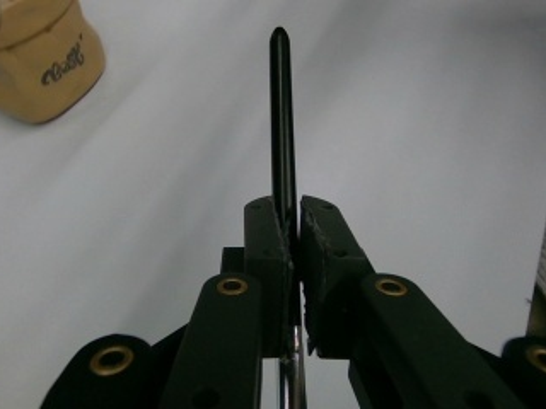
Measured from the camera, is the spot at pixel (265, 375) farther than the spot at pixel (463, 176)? No
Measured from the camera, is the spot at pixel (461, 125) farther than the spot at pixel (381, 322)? Yes
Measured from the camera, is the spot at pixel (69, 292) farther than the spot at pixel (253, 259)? Yes
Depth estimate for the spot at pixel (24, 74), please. About 8.2 inches from the camera.
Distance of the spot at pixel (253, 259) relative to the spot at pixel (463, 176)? Around 8.6 inches.
